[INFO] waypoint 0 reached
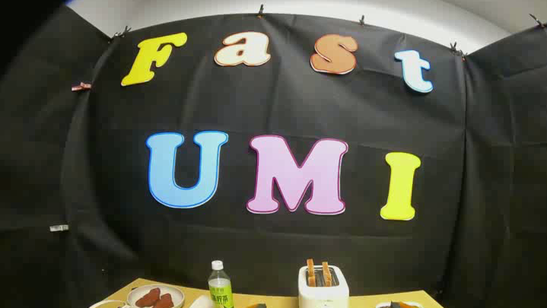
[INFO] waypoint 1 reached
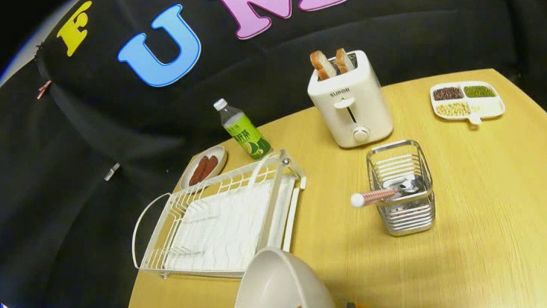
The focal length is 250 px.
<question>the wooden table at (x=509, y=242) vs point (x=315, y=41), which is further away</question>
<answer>I think point (x=315, y=41).</answer>
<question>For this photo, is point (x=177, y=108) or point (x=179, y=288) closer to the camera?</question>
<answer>That would be point (x=179, y=288).</answer>
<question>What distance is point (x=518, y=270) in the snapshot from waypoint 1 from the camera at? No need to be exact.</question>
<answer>6 inches or so.</answer>
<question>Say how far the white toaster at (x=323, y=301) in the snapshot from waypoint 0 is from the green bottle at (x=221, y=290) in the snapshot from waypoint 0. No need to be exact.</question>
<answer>10 inches or so.</answer>
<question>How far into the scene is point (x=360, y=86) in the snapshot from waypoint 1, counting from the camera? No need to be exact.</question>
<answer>Point (x=360, y=86) in the snapshot from waypoint 1 sits about 15 inches away.</answer>
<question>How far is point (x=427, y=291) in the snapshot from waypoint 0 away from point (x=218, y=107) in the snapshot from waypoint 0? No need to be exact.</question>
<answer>~48 inches</answer>
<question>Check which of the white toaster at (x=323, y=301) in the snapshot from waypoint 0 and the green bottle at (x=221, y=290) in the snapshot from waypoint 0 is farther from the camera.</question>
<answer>The green bottle lies farther out.</answer>
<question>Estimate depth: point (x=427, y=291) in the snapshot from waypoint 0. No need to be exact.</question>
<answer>Approximately 30 inches.</answer>
